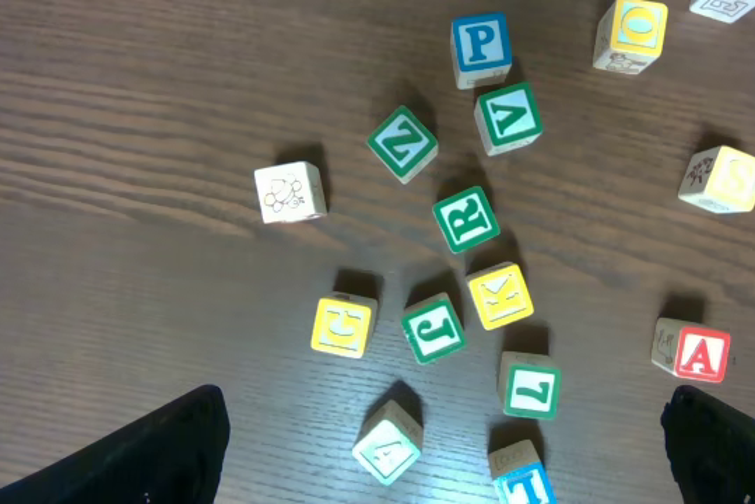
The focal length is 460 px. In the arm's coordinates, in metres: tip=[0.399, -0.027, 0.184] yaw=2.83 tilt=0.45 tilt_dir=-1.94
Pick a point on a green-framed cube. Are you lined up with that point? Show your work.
Green-framed cube: pixel (403, 144)
Where the gripper would land: (431, 310)
Gap right in the image: about -0.017 m
Gap up in the image: about 0.092 m
Image right, in the arm's axes = (cos(yaw), sin(yaw)) = (cos(2.83), sin(2.83)) = (-0.952, 0.307)
Image up, in the arm's axes = (-sin(yaw), cos(yaw)) = (-0.307, -0.952)
Move = gap right * image right + gap up * image up = -0.017 * (-0.952, 0.307) + 0.092 * (-0.307, -0.952) = (-0.012, -0.093) m
Target = tip + move = (0.399, -0.027) + (-0.012, -0.093) = (0.387, -0.120) m
Distance to move = sqrt((-0.012)^2 + (-0.093)^2) = 0.094 m
Lined up (within 0.02 m)? 0.094 >= 0.02, so no
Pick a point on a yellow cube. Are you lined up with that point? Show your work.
Yellow cube: pixel (499, 291)
Where the gripper would land: (431, 310)
Gap right in the image: about 0.037 m
Gap up in the image: about 0.011 m
Image right, in the arm's axes = (cos(yaw), sin(yaw)) = (cos(2.83), sin(2.83)) = (-0.952, 0.307)
Image up, in the arm's axes = (-sin(yaw), cos(yaw)) = (-0.307, -0.952)
Move = gap right * image right + gap up * image up = 0.037 * (-0.952, 0.307) + 0.011 * (-0.307, -0.952) = (-0.039, 0.001) m
Target = tip + move = (0.399, -0.027) + (-0.039, 0.001) = (0.360, -0.026) m
Distance to move = sqrt((-0.039)^2 + 0.001^2) = 0.039 m
Lined up (within 0.02 m)? 0.039 >= 0.02, so no
